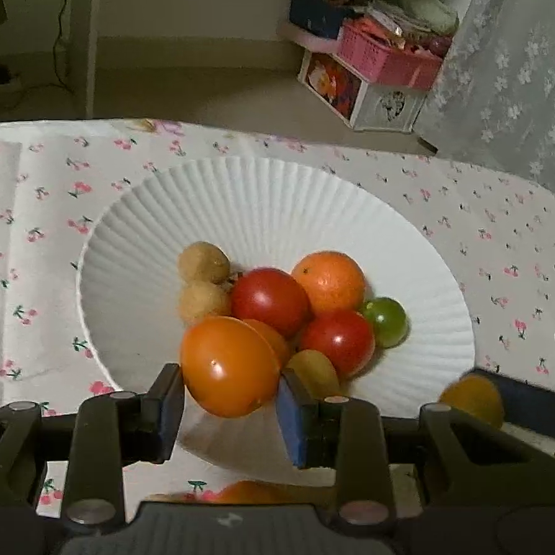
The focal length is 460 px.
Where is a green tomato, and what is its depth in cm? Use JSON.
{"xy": [385, 315], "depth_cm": 22.8}
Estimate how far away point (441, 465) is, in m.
0.071
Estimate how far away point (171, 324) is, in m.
0.227
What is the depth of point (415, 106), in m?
1.190
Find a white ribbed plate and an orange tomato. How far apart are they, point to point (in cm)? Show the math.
White ribbed plate: at (268, 212), depth ≈ 29.1 cm
Orange tomato: at (230, 368), depth ≈ 13.9 cm
Gap in the image plane ≈ 7.1 cm
Depth gap = 29.1 − 13.9 = 15.2 cm
Total distance = √(gap in the image plane² + depth gap²) = √(7.1² + 15.2²) = 16.8 cm
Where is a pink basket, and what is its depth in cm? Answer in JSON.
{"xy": [375, 60], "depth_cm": 104.2}
